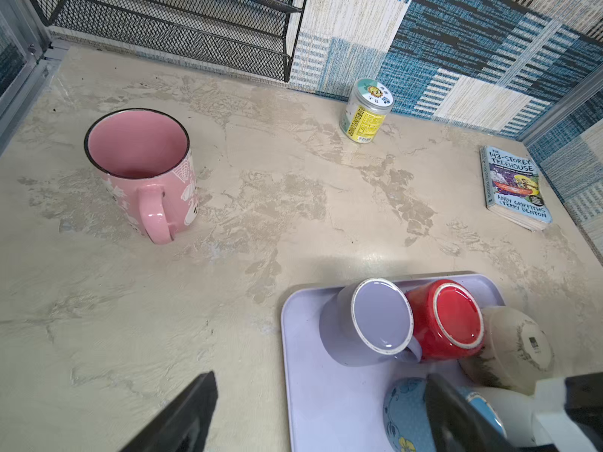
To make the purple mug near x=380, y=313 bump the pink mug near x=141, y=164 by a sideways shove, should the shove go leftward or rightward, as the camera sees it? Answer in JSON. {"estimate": "leftward"}
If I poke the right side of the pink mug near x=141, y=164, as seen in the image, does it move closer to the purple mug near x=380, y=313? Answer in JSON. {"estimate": "no"}
